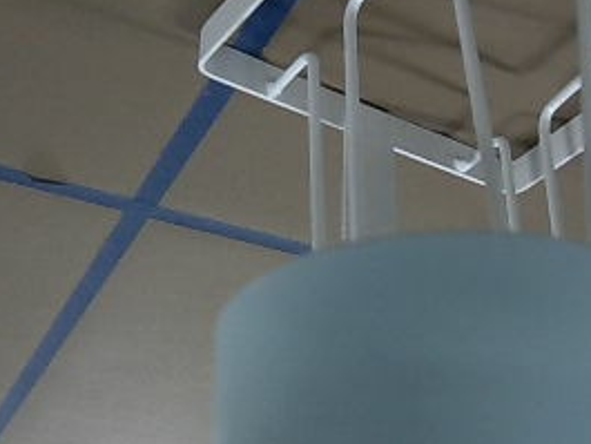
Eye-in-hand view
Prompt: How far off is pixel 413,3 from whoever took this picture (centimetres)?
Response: Somewhere near 31 cm.

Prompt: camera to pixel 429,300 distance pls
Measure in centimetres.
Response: 11 cm from the camera.

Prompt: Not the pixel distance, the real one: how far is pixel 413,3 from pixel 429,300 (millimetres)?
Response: Close to 206 mm.

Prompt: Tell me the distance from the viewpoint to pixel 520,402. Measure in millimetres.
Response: Its depth is about 111 mm.

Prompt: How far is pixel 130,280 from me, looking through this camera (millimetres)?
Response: The camera is 463 mm from pixel 130,280.

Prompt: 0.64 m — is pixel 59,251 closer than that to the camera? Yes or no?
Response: Yes

